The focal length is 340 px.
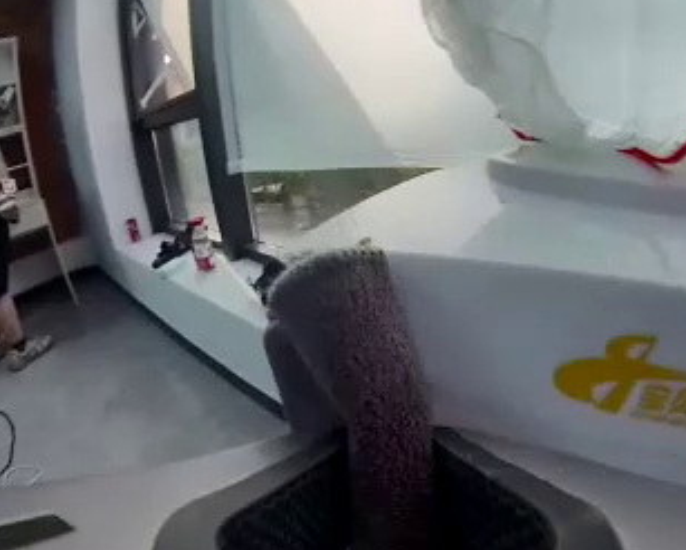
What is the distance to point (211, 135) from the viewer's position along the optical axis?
50.00 inches

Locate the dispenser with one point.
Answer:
(682, 309)

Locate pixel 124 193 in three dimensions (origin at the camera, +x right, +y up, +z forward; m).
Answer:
(-1.343, 0.483, 1.897)

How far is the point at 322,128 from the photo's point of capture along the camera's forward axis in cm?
101.4

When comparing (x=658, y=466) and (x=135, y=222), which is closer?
(x=658, y=466)

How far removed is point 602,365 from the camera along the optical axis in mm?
88

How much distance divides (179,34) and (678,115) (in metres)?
1.90

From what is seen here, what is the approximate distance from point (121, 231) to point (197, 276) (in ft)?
3.33

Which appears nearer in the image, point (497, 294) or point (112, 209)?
point (497, 294)

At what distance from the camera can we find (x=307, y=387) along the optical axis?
4.31 inches

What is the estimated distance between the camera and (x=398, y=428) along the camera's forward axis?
92 mm

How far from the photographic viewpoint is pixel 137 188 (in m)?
1.95

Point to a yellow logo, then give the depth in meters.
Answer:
[642,381], 0.080 meters

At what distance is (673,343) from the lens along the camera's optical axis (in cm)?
7.1

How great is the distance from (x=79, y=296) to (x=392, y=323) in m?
2.95

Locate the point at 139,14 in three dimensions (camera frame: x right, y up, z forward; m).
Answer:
(-1.218, 1.466, 1.541)

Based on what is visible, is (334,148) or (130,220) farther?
(130,220)

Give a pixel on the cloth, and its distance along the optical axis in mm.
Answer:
[372, 376], 94 mm

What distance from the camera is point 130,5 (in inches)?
59.29

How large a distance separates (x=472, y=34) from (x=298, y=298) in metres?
0.15
